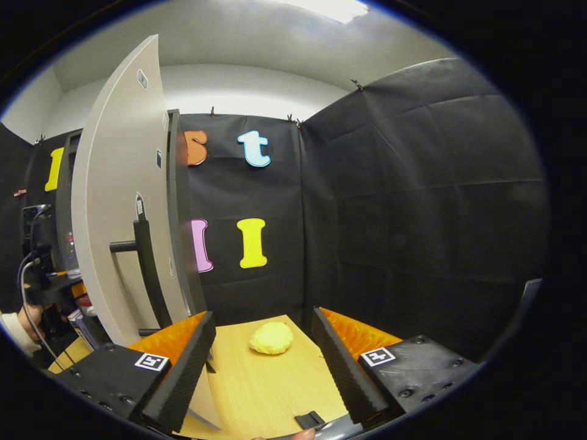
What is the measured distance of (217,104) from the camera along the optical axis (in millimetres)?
937

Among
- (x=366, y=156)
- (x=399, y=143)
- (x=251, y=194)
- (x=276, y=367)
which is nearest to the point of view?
(x=276, y=367)

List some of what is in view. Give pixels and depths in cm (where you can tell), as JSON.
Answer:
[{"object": "bright ceiling light", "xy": [335, 7]}, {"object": "plain white wall", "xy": [246, 85], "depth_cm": 108.6}, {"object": "counter", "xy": [258, 391]}]

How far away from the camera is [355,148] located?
0.747 metres

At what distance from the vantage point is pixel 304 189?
1065 mm

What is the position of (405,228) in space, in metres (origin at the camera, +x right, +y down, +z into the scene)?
(0.380, 0.028, 0.583)

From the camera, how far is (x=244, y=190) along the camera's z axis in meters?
0.929

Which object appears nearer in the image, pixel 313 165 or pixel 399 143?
pixel 399 143

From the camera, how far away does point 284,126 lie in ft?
3.513

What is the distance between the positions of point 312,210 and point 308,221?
2.87 inches

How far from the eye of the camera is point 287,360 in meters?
0.492

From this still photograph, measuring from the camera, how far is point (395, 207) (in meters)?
0.612

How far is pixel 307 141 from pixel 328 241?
62.8cm

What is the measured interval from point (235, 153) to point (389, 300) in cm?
101.6

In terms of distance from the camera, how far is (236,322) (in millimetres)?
883

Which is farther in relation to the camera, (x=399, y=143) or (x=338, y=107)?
(x=338, y=107)

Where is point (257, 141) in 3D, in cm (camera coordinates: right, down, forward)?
(-18.2, -48.7, 96.8)

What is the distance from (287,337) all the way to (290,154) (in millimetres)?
1011
